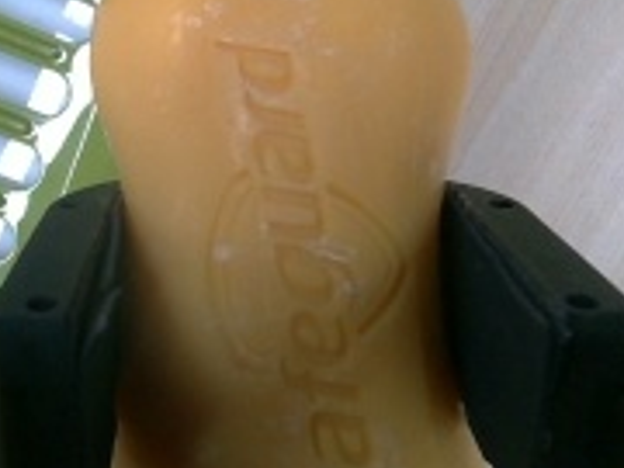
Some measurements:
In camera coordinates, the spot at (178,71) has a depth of 8.0 cm.
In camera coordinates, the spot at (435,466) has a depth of 8.7 cm.
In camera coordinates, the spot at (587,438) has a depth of 7.7 cm.
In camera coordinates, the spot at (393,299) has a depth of 8.6 cm.
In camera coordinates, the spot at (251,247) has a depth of 8.1 cm.
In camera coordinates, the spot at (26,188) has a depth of 16.3 cm.
